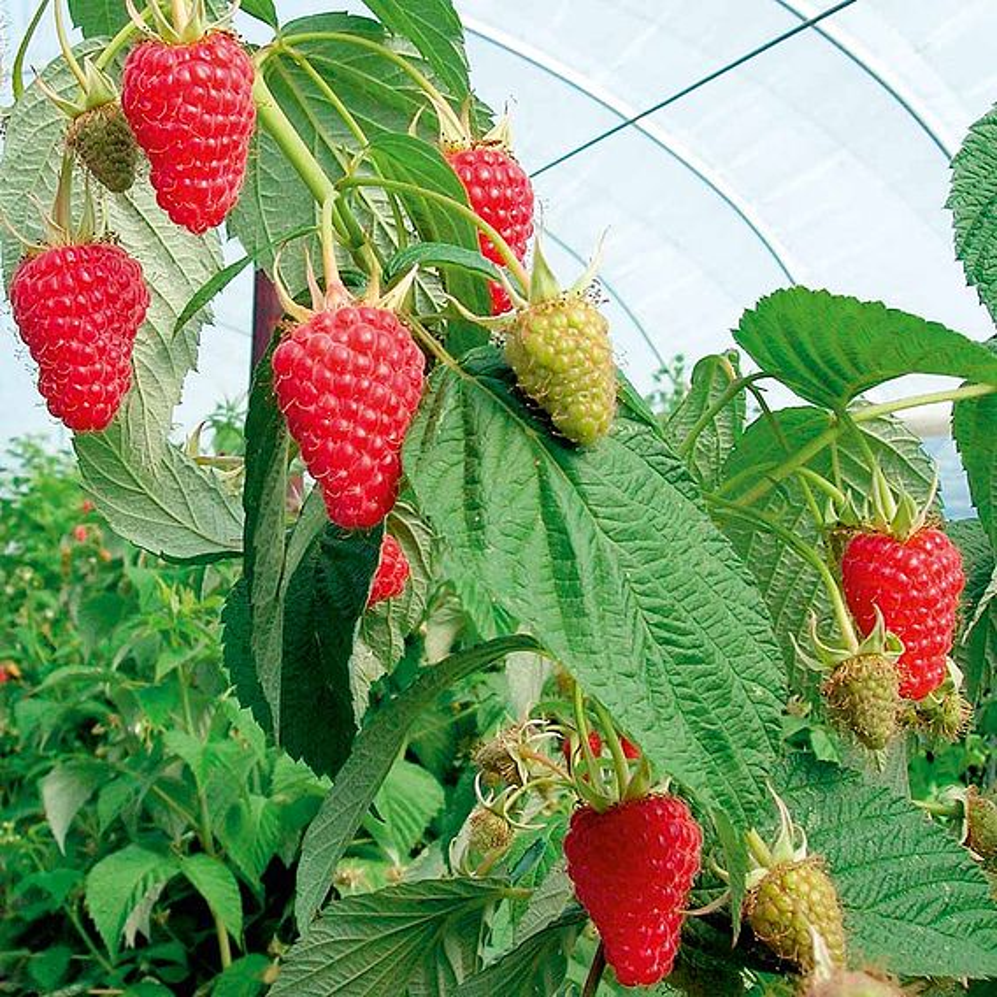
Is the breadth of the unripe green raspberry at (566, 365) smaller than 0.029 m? yes
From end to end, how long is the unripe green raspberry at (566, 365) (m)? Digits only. 0.021
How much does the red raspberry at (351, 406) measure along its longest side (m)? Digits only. 0.031
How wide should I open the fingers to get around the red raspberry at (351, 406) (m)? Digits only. 0.019
